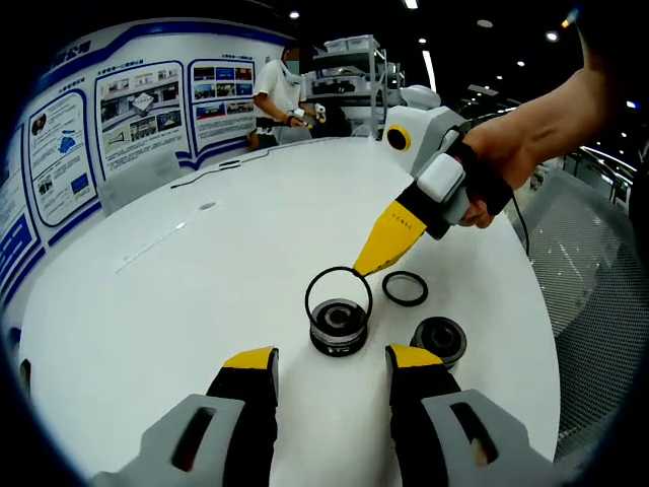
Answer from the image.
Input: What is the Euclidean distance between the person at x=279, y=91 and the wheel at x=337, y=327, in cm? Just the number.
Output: 154.9
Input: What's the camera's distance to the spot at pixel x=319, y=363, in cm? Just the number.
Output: 13.5
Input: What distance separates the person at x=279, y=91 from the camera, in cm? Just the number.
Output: 114.9
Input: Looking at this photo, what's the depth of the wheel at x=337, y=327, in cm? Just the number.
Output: 14.0
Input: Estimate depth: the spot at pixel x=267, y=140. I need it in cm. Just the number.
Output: 133.0
